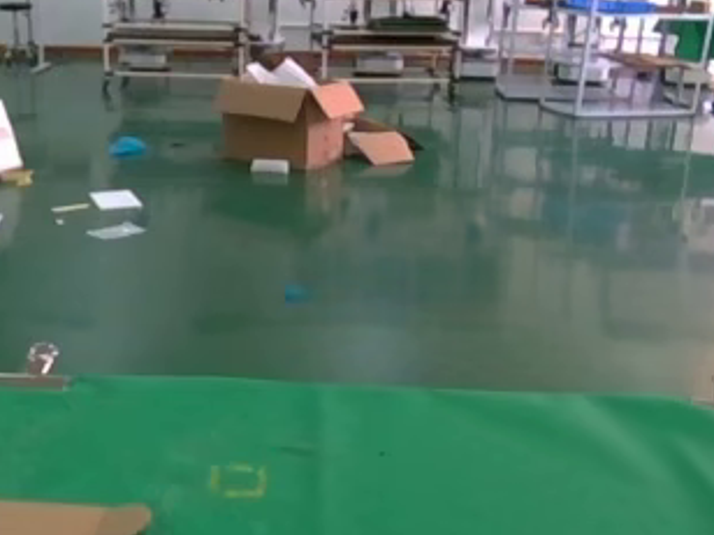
Determine whether the point at (657, 374) is located at a distance greater than 2.2 m from the camera. (yes/no)
Yes.

please estimate depth for the point at (499, 188)
Reply in plain English.
The estimated depth of the point at (499, 188) from the camera is 4.66 m.

Say the depth of the point at (543, 202). Reply in plain English.
The distance between the camera and the point at (543, 202) comes out to 4.49 m.

Tell me the distance from the camera to the point at (8, 156). Reply in plain English.
Seen from the camera, the point at (8, 156) lies at a depth of 4.04 m.

Depth ordering question: the point at (573, 341) in front of the point at (110, 480) relative to the camera? (yes/no)
No.

